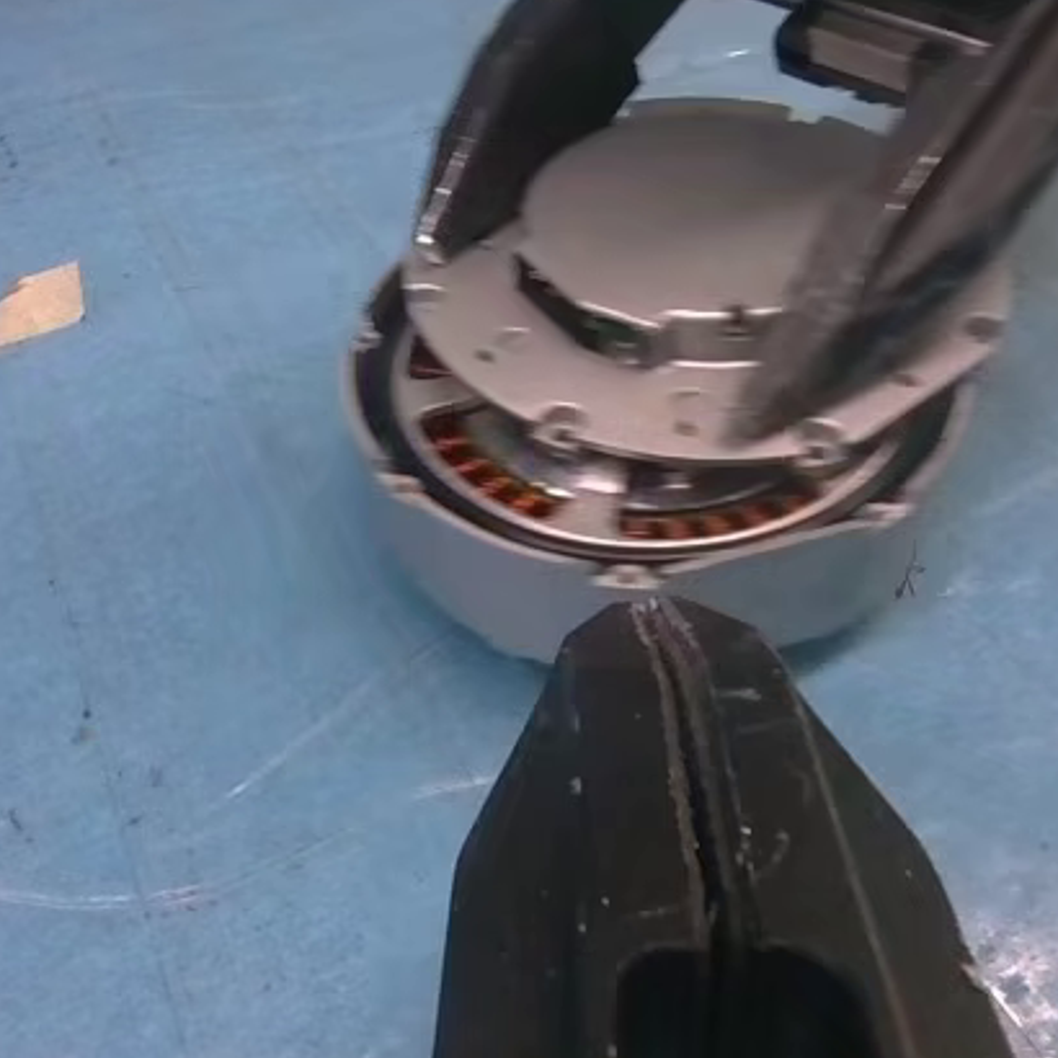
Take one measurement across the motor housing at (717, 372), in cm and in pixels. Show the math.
Real size ≈ 9.1 cm
Edges: (348, 396), (992, 355)
Size in the image = √((992 − 348)² + (396 − 355)²) = 645 px
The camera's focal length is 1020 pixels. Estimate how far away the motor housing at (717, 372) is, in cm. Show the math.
Distance = focal length × real size ÷ size in the image = 1020 × 9.1 ÷ 645 = 14.4 cm
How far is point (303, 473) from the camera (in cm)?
18.2
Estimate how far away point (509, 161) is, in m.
0.159
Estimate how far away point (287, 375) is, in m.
0.202
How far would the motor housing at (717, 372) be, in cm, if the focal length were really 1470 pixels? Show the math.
Distance = focal length × real size ÷ size in the image = 1470 × 9.1 ÷ 645 = 20.7 cm
